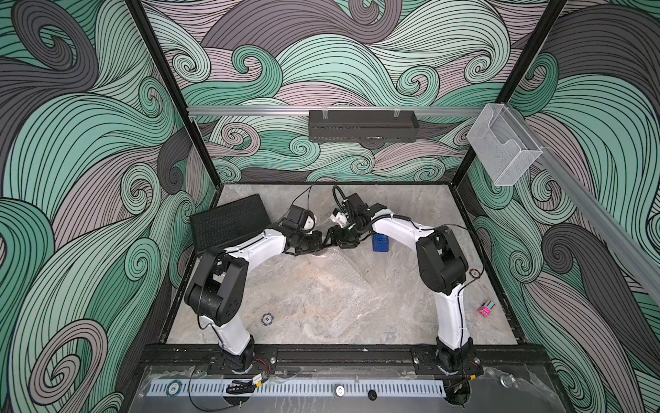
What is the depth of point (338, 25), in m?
0.773
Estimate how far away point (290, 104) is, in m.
0.977
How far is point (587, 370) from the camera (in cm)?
64.9
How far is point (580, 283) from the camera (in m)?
0.670
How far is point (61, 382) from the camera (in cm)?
53.3
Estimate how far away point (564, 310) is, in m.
0.711
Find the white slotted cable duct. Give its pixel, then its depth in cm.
(154, 388), 70.6 cm
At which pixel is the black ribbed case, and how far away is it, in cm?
(212, 230), 99.6 cm
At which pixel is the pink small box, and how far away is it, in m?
(485, 310), 0.821 m
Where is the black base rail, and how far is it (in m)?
(208, 357), 0.749 m
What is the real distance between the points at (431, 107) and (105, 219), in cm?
111.6
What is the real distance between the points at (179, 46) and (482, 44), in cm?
98.2
